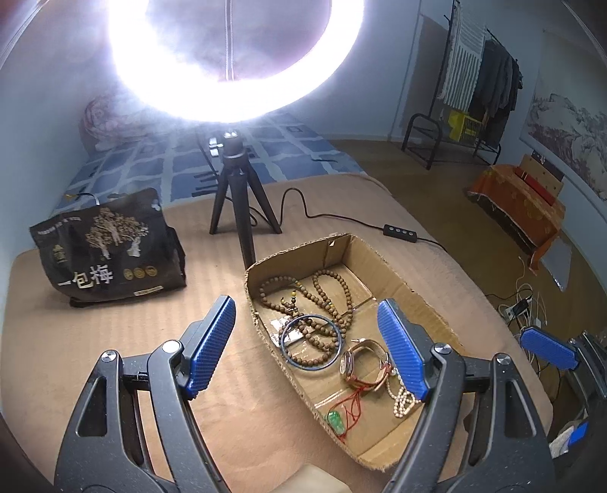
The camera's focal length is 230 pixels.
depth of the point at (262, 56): 17.8 cm.
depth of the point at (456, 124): 156.9 cm.
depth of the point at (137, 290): 26.2 cm.
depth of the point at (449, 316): 30.8 cm.
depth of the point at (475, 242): 103.1 cm.
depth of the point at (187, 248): 36.0 cm.
